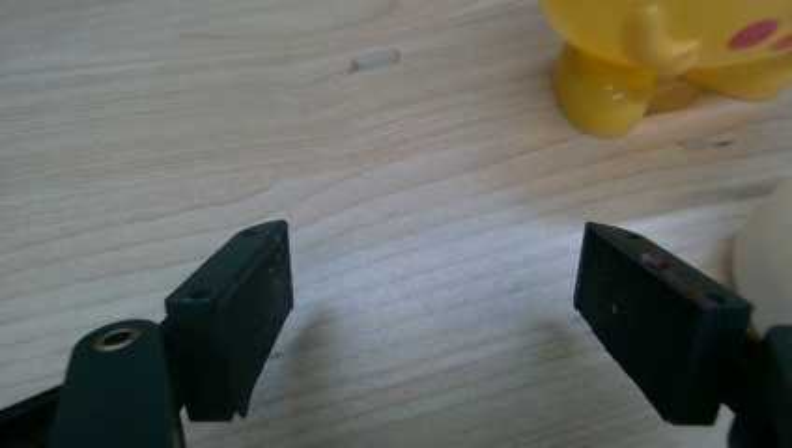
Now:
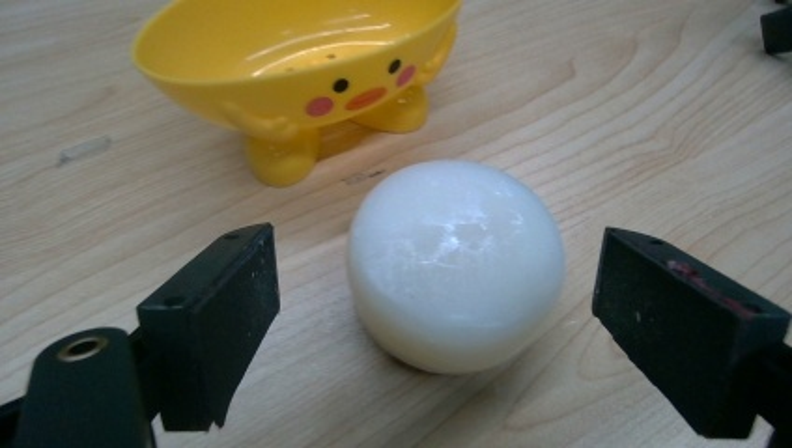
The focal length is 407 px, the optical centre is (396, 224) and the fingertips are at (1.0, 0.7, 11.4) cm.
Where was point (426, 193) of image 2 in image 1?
out of view
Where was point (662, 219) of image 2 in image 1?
out of view
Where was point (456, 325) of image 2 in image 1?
out of view
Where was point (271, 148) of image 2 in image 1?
[609, 88]
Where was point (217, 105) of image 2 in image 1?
[630, 12]
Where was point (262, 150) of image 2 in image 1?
[597, 88]
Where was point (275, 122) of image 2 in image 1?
[683, 47]
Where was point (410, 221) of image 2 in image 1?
out of view
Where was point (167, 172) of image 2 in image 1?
[465, 97]
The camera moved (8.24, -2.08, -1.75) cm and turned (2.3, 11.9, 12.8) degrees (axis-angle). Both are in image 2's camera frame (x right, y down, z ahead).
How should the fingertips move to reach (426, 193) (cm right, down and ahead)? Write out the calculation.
Same point in image 1: out of view, so can't triangulate
Estimated depth: about 12.0 cm
Right of the camera = (x - centre x) * depth / focal length = (426 - 396) * 12.0 / 407 = 0.9 cm
Down from the camera = (y - centre y) * depth / focal length = (193 - 224) * 12.0 / 407 = -0.9 cm
From the fingertips = (right, down, depth) - fingertips = (0.9, -0.9, 12.0) - (1.0, 0.7, 11.4) = (-0.1, -1.6, 0.6) cm
Between the fingers? maybe
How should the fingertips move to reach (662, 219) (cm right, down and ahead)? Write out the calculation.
Same point in image 1: out of view, so can't triangulate
Estimated depth: about 16.8 cm
Right of the camera = (x - centre x) * depth / focal length = (662 - 396) * 16.8 / 407 = 11.0 cm
Down from the camera = (y - centre y) * depth / focal length = (219 - 224) * 16.8 / 407 = -0.2 cm
From the fingertips = (right, down, depth) - fingertips = (11.0, -0.2, 16.8) - (1.0, 0.7, 11.4) = (10.0, -0.9, 5.4) cm
Between the fingers? no
